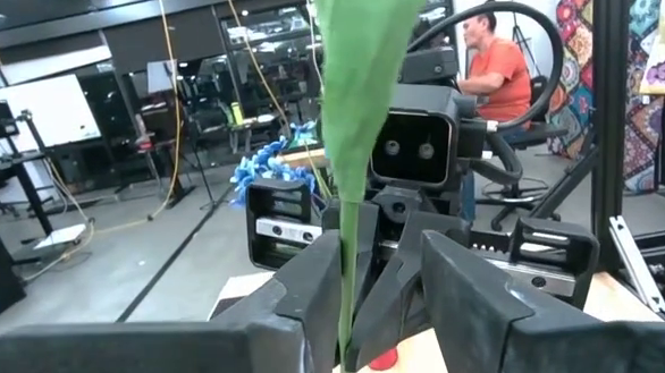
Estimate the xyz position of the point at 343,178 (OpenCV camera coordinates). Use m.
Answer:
(0.003, -0.002, 0.092)

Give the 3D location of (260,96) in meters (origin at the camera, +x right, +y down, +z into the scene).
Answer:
(-0.881, -1.103, 4.552)

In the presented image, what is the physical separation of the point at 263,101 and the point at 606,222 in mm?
4315

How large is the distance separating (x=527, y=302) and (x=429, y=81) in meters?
0.21

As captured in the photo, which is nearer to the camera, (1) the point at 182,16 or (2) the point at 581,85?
(2) the point at 581,85

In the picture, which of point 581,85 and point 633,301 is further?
point 581,85

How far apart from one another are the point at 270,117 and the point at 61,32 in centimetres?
261.1

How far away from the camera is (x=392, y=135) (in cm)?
20.8

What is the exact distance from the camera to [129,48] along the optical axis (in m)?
4.46

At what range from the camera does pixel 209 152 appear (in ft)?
15.18

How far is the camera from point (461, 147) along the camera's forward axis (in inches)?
7.93

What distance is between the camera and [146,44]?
14.687ft

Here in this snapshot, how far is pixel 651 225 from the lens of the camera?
6.833 ft

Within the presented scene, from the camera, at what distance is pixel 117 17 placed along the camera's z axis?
14.377 ft

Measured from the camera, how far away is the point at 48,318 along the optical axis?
8.310ft

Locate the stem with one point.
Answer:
(345,306)

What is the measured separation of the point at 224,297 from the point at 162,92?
4.01 m

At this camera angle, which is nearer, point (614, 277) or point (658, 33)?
point (614, 277)
